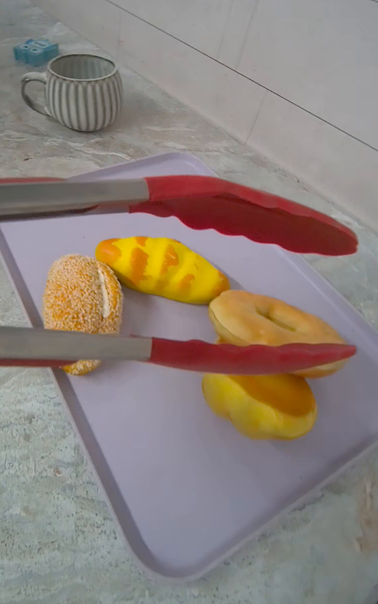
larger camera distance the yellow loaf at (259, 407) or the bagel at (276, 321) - the bagel
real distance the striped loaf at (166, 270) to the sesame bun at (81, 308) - 8.8 cm
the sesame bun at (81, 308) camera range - 25.5 cm
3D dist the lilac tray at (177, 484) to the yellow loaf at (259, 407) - 8.5 cm
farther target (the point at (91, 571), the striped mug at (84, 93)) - the striped mug at (84, 93)
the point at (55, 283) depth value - 26.4 cm
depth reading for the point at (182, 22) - 49.0 cm
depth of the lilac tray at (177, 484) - 25.6 cm
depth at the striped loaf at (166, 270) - 31.1 cm
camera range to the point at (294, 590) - 24.4 cm
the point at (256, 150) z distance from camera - 52.6 cm
